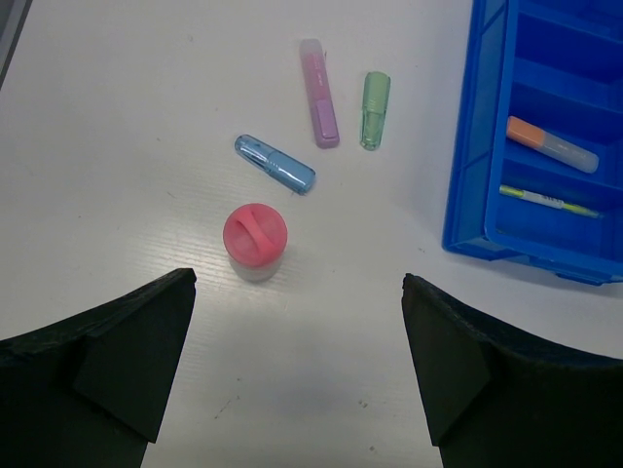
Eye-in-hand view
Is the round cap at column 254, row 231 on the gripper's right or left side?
left
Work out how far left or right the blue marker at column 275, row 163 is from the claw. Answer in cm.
3.0cm to the left
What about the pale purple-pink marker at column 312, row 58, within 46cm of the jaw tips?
yes
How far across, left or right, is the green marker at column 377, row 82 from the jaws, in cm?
7.3cm to the right
